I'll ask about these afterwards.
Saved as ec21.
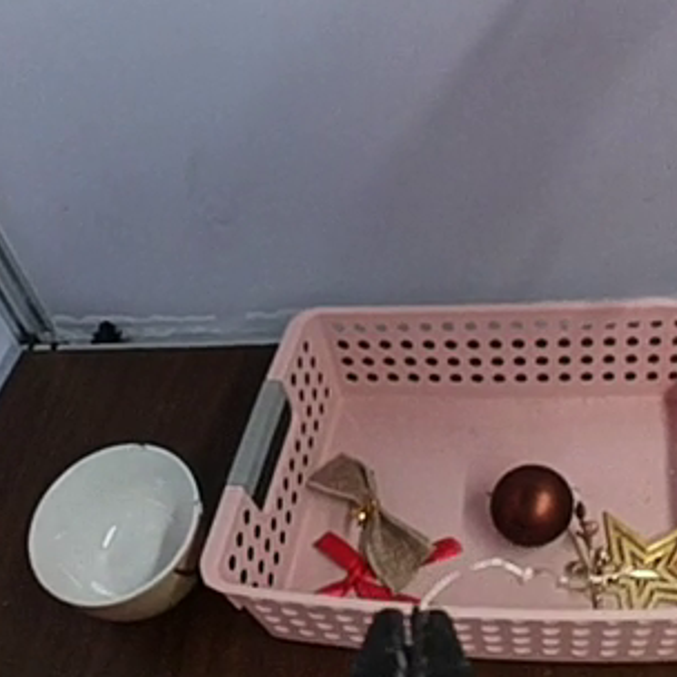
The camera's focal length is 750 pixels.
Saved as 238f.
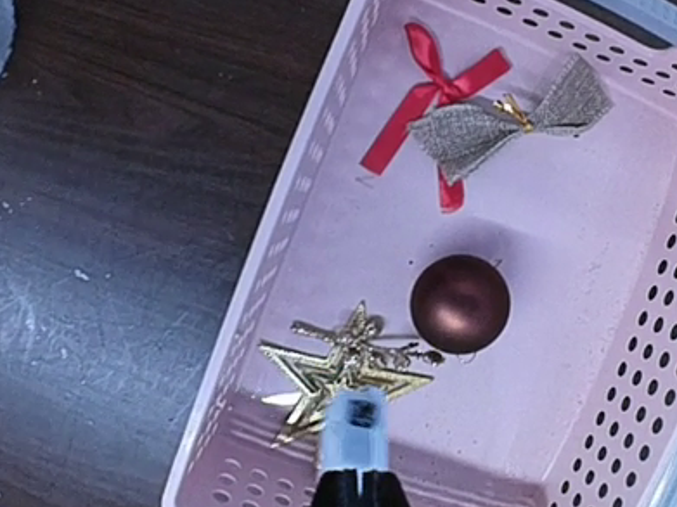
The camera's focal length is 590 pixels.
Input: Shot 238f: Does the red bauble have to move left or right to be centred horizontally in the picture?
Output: left
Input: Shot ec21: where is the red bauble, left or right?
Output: right
